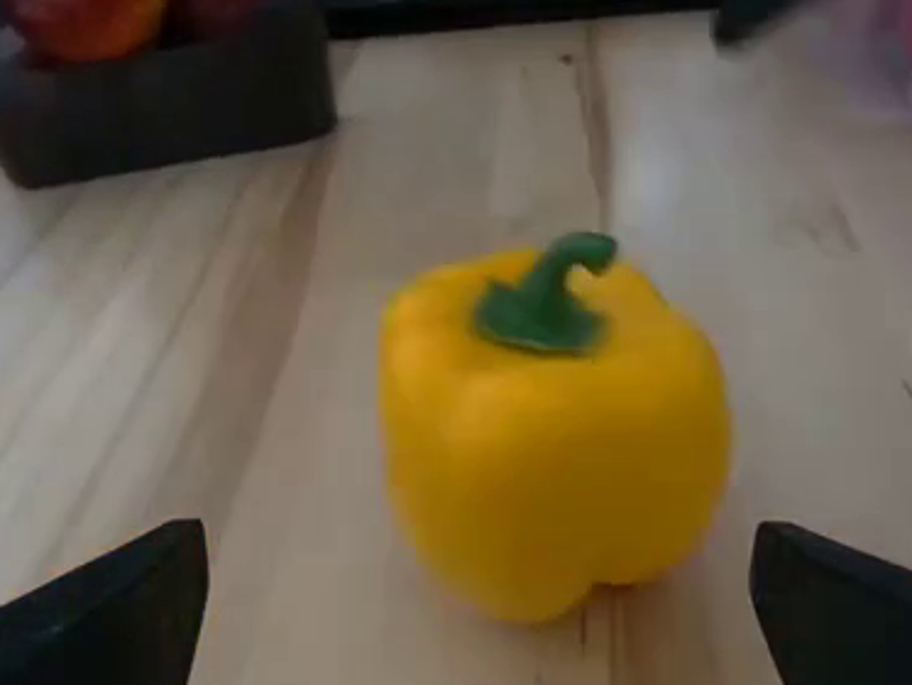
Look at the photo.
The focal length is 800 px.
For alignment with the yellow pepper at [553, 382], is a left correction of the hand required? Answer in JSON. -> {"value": false}
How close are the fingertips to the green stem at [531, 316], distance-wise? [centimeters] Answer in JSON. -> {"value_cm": 6.5}
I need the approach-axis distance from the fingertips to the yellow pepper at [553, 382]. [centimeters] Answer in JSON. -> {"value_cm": 4.5}
